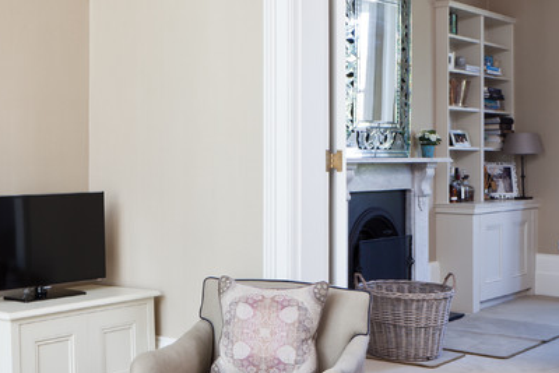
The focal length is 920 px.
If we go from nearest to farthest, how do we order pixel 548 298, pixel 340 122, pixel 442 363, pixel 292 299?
1. pixel 292 299
2. pixel 340 122
3. pixel 442 363
4. pixel 548 298

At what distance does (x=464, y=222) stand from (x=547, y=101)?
1.74 metres

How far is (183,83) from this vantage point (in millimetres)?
4500

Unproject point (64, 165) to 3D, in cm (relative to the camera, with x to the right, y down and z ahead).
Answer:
(-113, -11, 474)

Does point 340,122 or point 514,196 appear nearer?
point 340,122

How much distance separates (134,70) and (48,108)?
0.49 meters

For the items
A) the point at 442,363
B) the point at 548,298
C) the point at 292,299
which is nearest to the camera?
the point at 292,299

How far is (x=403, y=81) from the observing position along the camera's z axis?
679 cm

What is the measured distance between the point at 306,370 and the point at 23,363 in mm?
1240

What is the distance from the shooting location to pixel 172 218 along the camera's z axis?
456 centimetres

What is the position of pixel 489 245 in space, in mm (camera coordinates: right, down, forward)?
(1627, 460, 7627)

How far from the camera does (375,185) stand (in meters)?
6.50

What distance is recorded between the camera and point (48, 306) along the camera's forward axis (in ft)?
13.2

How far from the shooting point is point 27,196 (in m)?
4.19

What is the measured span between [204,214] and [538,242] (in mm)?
4777

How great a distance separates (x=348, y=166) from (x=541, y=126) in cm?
295

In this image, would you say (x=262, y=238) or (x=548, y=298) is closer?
(x=262, y=238)

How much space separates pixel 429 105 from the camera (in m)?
7.25

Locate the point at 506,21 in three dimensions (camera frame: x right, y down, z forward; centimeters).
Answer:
(189, -140, 816)

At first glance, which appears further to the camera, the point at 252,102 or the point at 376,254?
the point at 376,254

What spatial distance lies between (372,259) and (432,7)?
209 centimetres

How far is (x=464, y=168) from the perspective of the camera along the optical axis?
7805 mm

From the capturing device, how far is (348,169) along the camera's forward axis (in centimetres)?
615
